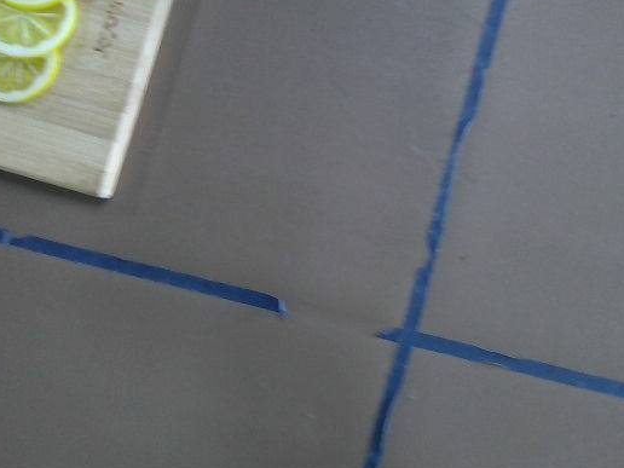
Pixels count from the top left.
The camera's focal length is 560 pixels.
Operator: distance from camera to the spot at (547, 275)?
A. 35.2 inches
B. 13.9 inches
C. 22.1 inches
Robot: B
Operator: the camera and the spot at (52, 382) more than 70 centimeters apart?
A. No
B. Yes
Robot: A
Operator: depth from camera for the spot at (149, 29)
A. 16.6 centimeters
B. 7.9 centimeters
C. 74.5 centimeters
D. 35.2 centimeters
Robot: D
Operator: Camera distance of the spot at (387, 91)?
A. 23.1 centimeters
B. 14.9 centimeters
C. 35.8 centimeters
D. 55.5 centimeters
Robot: C
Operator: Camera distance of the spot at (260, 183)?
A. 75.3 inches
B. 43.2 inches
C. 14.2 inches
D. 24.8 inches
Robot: C
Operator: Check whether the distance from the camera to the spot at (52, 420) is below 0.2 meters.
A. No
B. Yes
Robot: A
